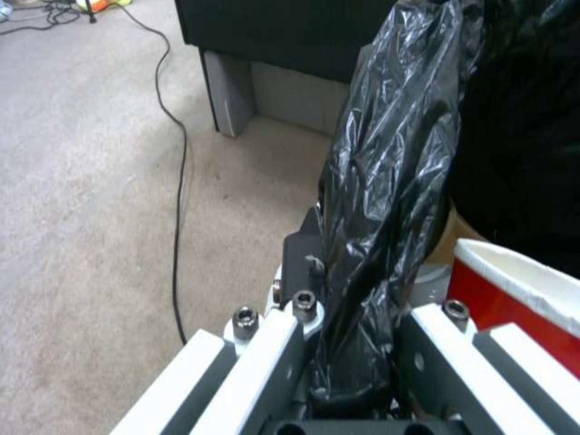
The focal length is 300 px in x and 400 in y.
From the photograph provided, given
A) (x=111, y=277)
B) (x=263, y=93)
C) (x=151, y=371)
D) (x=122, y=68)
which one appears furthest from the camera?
(x=122, y=68)

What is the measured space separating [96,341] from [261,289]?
28.9 cm

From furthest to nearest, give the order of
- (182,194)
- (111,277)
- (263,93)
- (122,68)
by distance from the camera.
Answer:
(122,68)
(263,93)
(182,194)
(111,277)

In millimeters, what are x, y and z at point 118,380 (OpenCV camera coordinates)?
(-269, 189, 468)

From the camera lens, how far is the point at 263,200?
2.232 ft

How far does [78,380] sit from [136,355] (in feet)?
0.288

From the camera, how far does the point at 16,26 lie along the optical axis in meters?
1.520

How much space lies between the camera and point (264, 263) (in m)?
0.583

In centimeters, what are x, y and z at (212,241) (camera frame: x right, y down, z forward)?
(-15.8, 3.2, 62.0)

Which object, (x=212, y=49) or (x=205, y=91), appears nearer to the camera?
(x=212, y=49)

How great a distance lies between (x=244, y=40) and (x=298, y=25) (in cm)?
14.2

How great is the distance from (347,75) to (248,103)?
380 millimetres

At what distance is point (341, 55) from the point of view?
514 millimetres

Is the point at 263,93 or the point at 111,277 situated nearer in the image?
the point at 111,277

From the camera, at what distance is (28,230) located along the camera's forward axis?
66.3 cm

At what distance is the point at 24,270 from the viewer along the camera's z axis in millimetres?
599

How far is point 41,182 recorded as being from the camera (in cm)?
76.2

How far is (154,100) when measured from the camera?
0.981 m

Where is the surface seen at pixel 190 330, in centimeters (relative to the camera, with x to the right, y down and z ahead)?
(-16.8, 14.1, 51.1)

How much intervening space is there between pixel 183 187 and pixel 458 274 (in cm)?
65.0

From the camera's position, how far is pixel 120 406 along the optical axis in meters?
0.448

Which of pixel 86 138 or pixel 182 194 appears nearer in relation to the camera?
pixel 182 194

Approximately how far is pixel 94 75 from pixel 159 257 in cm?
84.8
